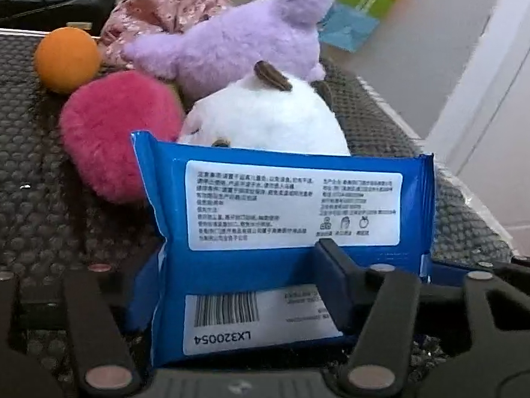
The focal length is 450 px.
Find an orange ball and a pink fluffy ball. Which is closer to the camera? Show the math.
Orange ball: pixel (66, 60), depth: about 24.1 cm
Pink fluffy ball: pixel (117, 132), depth: about 18.8 cm
Comparison: 18.8 < 24.1
Closer to the camera: pink fluffy ball
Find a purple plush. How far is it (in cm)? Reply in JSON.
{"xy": [231, 42], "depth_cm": 20.2}
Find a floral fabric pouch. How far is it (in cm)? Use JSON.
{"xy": [165, 9], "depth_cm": 27.2}
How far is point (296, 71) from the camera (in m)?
0.209
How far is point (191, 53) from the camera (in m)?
0.209
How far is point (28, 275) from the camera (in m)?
0.155
